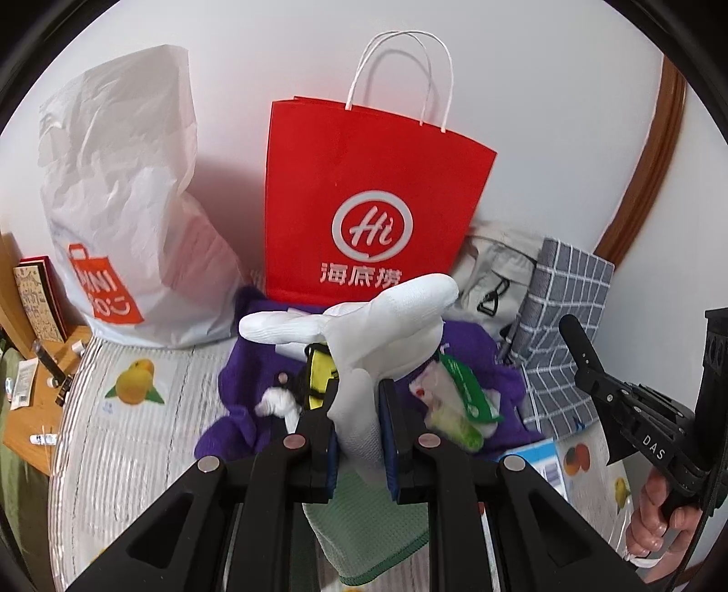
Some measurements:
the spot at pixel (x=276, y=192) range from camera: 24 centimeters
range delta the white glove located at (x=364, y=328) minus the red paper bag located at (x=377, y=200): -15 centimeters
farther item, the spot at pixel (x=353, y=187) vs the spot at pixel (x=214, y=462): the spot at pixel (x=353, y=187)
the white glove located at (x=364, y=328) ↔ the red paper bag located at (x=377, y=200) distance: 19 centimeters
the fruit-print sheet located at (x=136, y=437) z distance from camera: 21 centimeters
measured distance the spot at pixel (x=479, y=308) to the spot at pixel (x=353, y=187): 26 centimeters
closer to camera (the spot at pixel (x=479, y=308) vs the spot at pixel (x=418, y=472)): the spot at pixel (x=418, y=472)
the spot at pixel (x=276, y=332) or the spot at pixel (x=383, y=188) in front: the spot at pixel (x=276, y=332)
